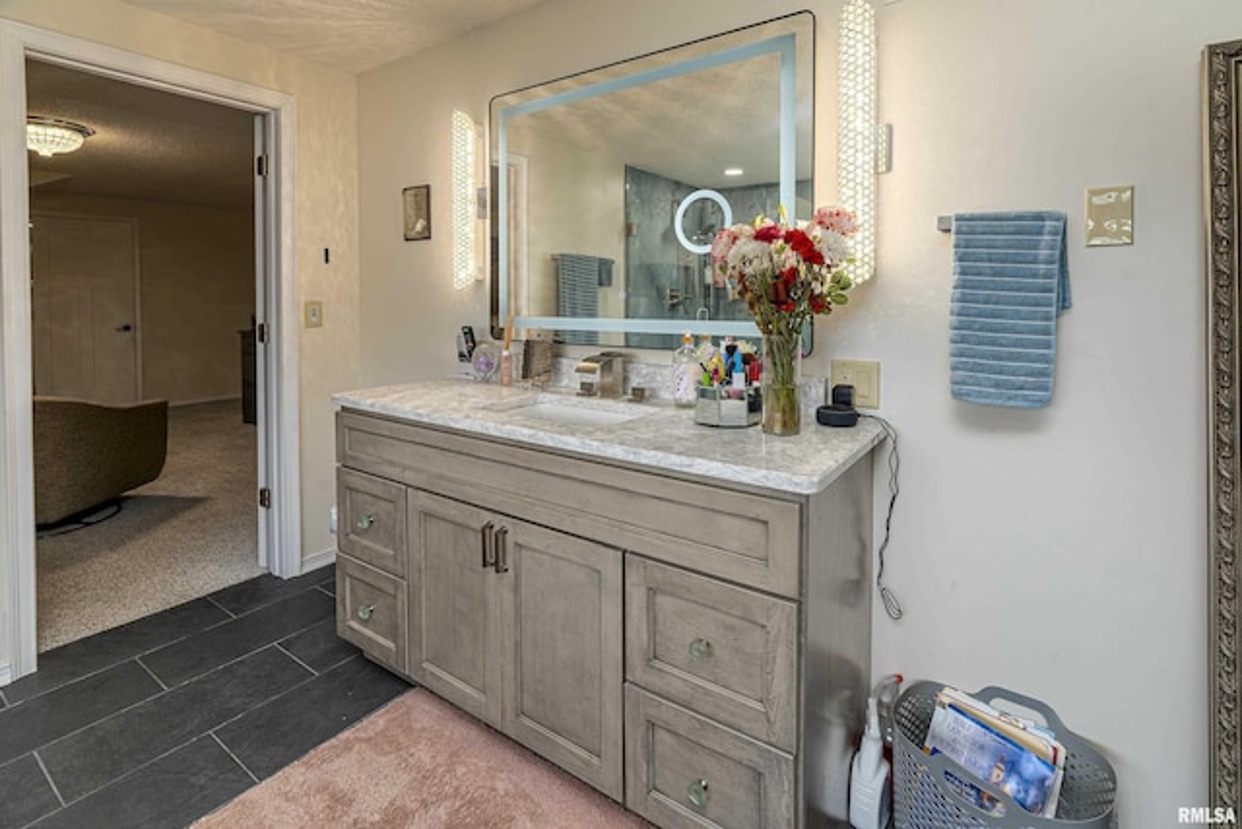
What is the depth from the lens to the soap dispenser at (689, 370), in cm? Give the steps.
Opposite edges: (687, 333), (687, 407)
Real size parallel to the image plane ~ 21.6 cm
Size in pixels = 407 - 333 = 74 px
Focal length ~ 680 px
Distance = focal length * real size / size in pixels = 680 * 21.6 / 74 = 198.5 cm
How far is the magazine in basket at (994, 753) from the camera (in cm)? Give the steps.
Opposite edges: (927, 731), (1060, 788)
Real size parallel to the image plane ~ 30.1 cm
Size in pixels = sqrt((1060 - 927)**2 + (788 - 731)**2) = 145 px
Distance = focal length * real size / size in pixels = 680 * 30.1 / 145 = 141.2 cm
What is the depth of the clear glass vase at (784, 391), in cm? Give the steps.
Opposite edges: (781, 334), (781, 436)
Real size parallel to the image plane ~ 23.9 cm
Size in pixels = 436 - 334 = 102 px
Distance = focal length * real size / size in pixels = 680 * 23.9 / 102 = 159.3 cm
